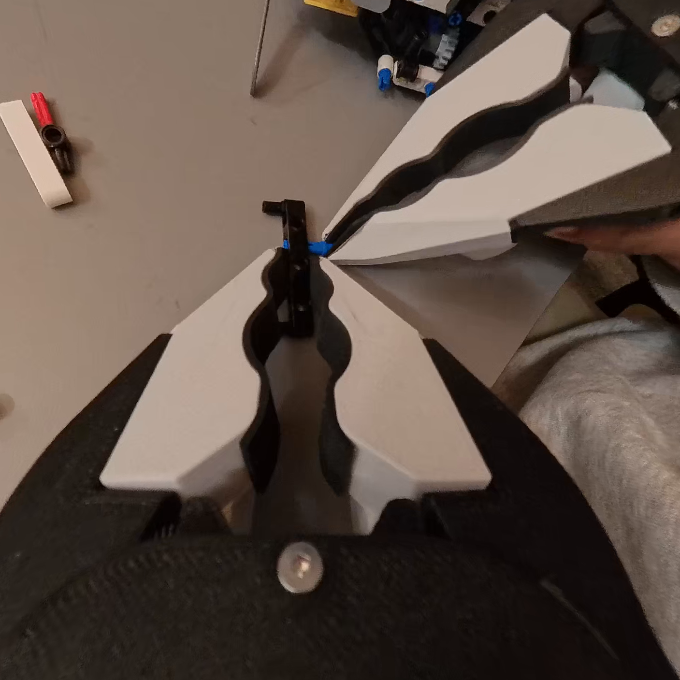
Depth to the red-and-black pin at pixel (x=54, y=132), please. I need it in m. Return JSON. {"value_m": 0.118}
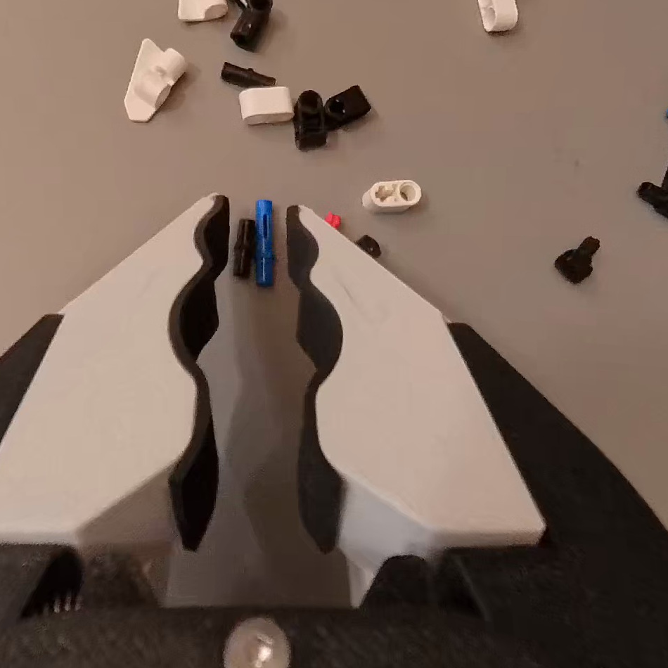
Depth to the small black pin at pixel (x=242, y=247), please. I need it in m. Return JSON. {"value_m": 0.153}
